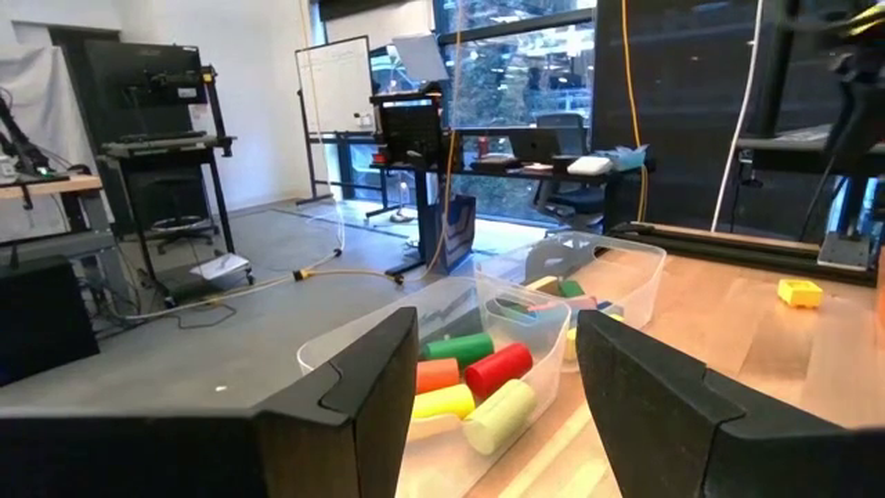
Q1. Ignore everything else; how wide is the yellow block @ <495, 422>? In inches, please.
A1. Roughly 1.3 in

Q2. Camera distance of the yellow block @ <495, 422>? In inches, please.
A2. Roughly 12.7 in

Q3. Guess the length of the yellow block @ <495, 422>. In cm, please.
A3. Roughly 6.4 cm

